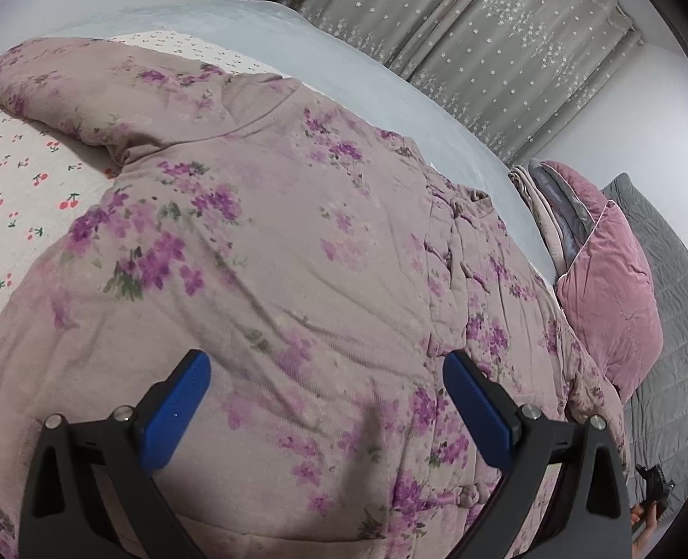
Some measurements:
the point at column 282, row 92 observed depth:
9.3 inches
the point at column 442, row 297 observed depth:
9.3 inches
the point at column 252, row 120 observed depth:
8.1 inches
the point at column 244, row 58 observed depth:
14.3 inches
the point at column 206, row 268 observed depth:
4.9 inches
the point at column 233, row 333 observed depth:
4.6 inches
